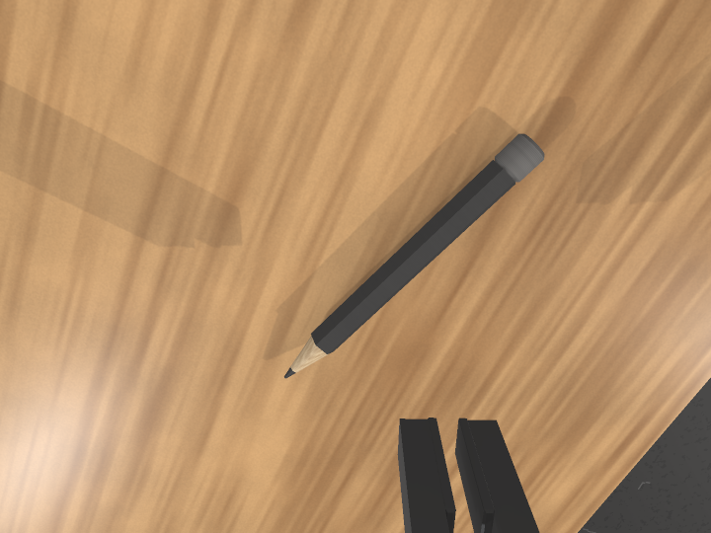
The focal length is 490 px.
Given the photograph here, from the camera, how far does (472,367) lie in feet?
0.585

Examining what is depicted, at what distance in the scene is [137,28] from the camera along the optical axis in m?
0.135

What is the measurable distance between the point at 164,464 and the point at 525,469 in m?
0.143

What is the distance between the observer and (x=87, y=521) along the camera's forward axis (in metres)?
0.205

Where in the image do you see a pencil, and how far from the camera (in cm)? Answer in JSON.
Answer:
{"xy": [422, 248], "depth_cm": 15.0}

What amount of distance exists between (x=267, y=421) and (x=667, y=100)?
17.0 cm

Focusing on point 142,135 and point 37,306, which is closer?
point 142,135

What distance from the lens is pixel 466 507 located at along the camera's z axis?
20.5 centimetres

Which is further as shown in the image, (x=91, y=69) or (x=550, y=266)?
(x=550, y=266)

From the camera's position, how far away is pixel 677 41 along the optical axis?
13.8 centimetres

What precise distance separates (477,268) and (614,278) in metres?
0.047

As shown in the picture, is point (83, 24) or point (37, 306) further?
point (37, 306)

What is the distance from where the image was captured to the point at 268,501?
7.96 inches

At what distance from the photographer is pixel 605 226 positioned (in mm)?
158

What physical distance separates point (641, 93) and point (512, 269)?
0.064 meters

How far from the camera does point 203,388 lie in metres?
0.180

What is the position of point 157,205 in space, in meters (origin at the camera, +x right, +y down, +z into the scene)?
(-0.062, -0.019, 0.154)

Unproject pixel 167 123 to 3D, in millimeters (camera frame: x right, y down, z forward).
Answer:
(-55, -42, 145)
